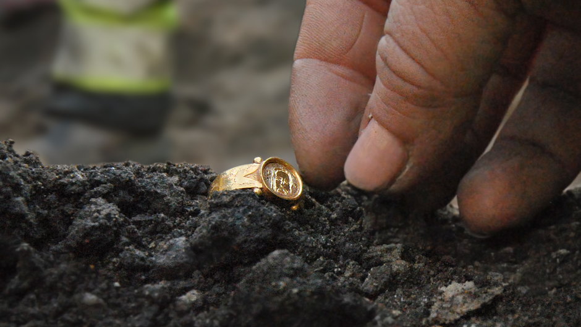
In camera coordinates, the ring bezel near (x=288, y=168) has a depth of 193 millimeters.
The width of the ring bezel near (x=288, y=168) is 11 millimeters.
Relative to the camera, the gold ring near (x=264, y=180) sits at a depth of 178 millimeters.
